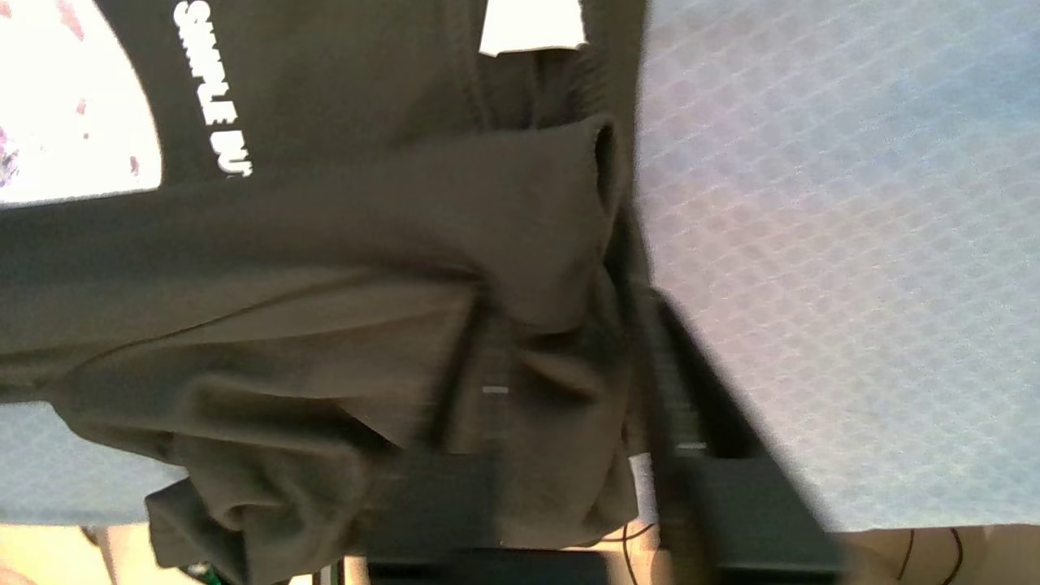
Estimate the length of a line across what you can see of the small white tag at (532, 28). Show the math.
Physical size ≈ 2.5 cm
Endpoints: (483, 28), (583, 28)
Apparent size = 583 - 483 = 100 px
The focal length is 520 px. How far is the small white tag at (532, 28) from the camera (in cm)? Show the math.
Distance from the camera = focal length · physical size / apparent size = 520 · 2.5 / 100 = 13.0 cm
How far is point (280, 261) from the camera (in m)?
0.145
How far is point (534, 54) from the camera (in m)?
0.128
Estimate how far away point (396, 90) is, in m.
0.129
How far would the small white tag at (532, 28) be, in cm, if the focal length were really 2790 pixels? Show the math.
Distance from the camera = focal length · physical size / apparent size = 2790 · 2.5 / 100 = 69.8 cm
